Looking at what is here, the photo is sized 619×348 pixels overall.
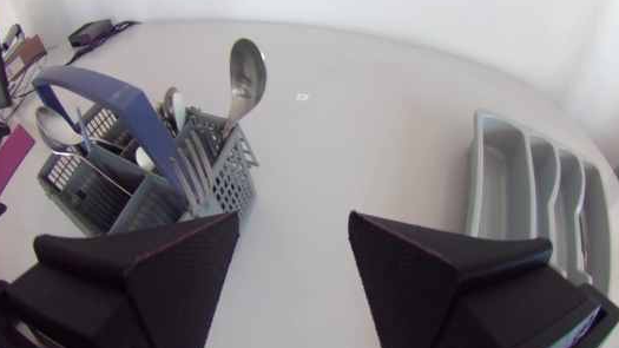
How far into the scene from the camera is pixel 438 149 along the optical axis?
350mm

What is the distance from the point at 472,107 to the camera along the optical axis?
0.40 metres

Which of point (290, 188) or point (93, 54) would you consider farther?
point (93, 54)

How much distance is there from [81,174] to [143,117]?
0.18 meters

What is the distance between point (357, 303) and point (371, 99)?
0.999ft

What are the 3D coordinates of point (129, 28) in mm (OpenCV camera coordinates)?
(-649, -507, 697)

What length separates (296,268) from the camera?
266mm

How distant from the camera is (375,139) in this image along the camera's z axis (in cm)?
36.3

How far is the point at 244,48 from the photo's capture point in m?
0.17

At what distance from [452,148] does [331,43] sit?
13.33 inches

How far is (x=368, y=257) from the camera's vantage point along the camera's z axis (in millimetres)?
95

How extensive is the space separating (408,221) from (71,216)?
1.134 ft

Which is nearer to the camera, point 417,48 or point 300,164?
point 300,164

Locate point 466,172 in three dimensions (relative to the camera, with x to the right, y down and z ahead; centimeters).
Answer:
(21.6, 0.3, 32.6)

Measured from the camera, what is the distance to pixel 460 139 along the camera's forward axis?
36.0 centimetres

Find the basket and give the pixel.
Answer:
(131,190)

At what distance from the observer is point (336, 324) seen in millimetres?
231

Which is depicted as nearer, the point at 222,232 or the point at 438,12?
the point at 222,232
